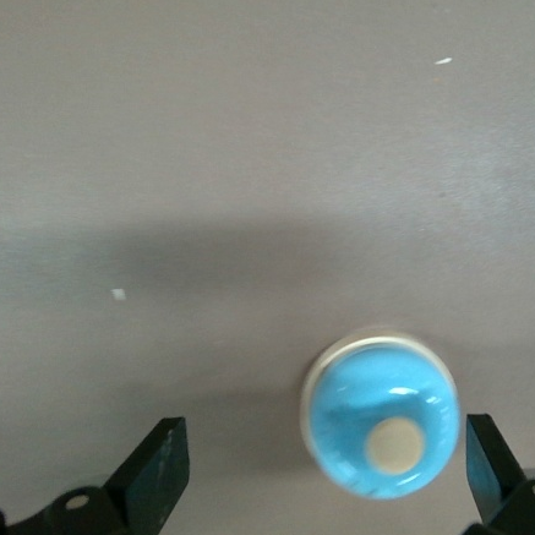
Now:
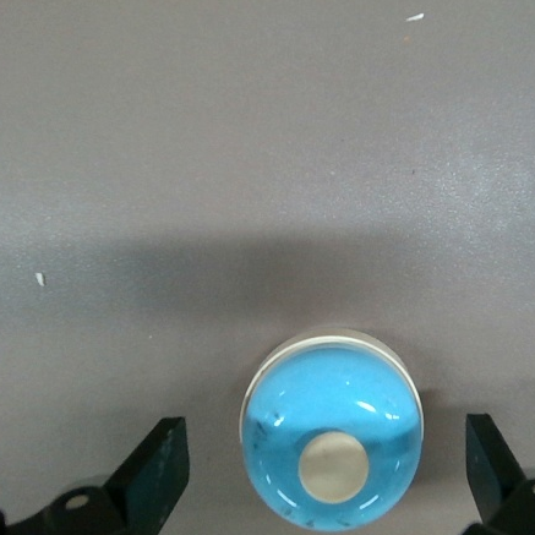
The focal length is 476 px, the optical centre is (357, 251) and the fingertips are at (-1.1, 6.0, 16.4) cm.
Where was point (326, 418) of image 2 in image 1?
[384, 407]
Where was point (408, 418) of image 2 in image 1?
[447, 402]
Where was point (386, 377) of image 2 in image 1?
[421, 368]
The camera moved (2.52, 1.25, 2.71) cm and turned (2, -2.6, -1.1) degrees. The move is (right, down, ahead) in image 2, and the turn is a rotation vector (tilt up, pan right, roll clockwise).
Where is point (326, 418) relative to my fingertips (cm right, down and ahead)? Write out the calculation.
Match in image 1: (384, 407)
Lens distortion: small
With the camera's turn undone = (384, 407) rotated by (-2, 2.6, 1.1) degrees = (403, 427)
Parallax in x = 403 − 326 = 77 px
Pixels from centre = 403 − 357 = 46 px
Depth = (focal length × move right − pixels from centre × move ahead) / parallax = (476 × 2.52 − 46 × 2.71) / 77 = (1199.52 − 124.66) / 77 = 1074.86 / 77 = 14.0 cm
Right of the camera = (x − centre x) × depth / focal length = (326 − 357) × 14.0 / 476 = -0.9 cm
Down from the camera = (y − centre y) × depth / focal length = (418 − 251) × 14.0 / 476 = 4.9 cm
From the fingertips = (right, down, depth) − fingertips = (-0.9, 4.9, 14.0) − (-1.1, 6.0, 16.4) = (0.2, -1.1, -2.4) cm
If I closed now, would that point be between the fingertips? maybe
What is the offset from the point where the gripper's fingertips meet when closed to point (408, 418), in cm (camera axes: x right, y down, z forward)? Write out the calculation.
Match in image 1: (447, 402)
Lens distortion: small
With the camera's turn undone = (447, 402) rotated by (-2, 2.6, 1.1) degrees = (468, 424)
Parallax in x = 468 − 408 = 60 px
Pixels from centre = 468 − 357 = 111 px
Depth = (focal length × move right − pixels from centre × move ahead) / parallax = (476 × 2.52 − 111 × 2.71) / 60 = (1199.52 − 300.81) / 60 = 898.71 / 60 = 15.0 cm
Right of the camera = (x − centre x) × depth / focal length = (408 − 357) × 15.0 / 476 = 1.6 cm
Down from the camera = (y − centre y) × depth / focal length = (418 − 251) × 15.0 / 476 = 5.3 cm
From the fingertips = (right, down, depth) − fingertips = (1.6, 5.3, 15.0) − (-1.1, 6.0, 16.4) = (2.7, -0.7, -1.4) cm
If I closed now, would that point be between the fingertips? maybe
